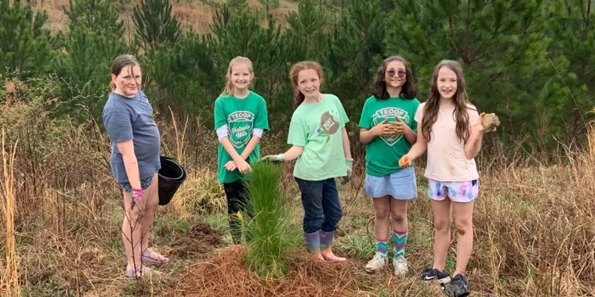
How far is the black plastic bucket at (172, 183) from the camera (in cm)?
322.7
